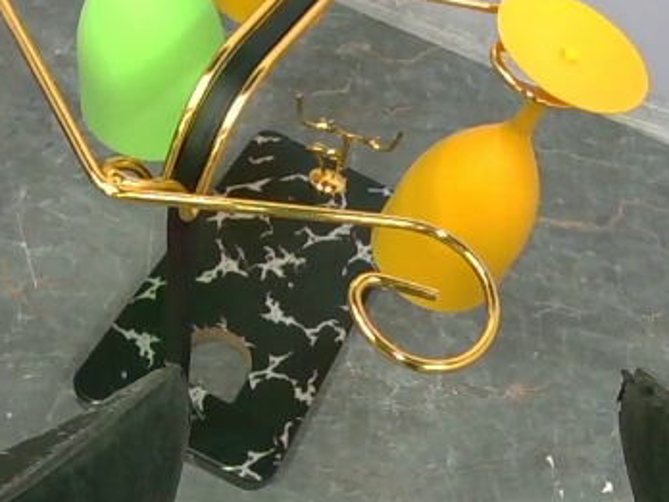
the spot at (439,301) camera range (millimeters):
436
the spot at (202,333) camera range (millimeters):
514
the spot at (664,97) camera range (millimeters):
734
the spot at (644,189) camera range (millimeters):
695
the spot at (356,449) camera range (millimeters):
504
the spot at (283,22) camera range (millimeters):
305
